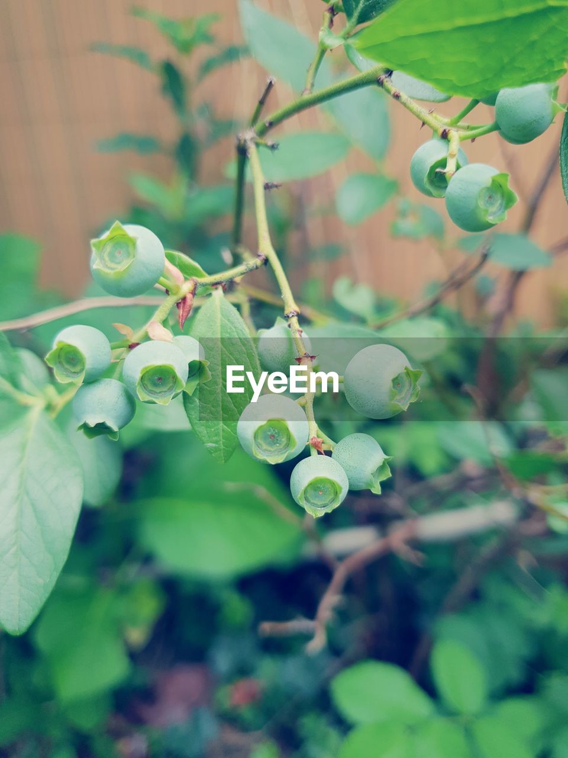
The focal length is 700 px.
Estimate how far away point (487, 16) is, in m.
0.087
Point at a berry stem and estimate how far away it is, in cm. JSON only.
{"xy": [279, 278], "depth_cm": 11.8}
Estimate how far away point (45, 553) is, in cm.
12.3
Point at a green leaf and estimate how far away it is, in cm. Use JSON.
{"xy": [213, 392], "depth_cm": 11.8}
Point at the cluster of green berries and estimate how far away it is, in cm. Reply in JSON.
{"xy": [142, 362], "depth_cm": 10.6}
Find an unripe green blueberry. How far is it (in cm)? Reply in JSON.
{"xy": [380, 382], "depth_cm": 11.0}
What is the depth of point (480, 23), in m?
0.087
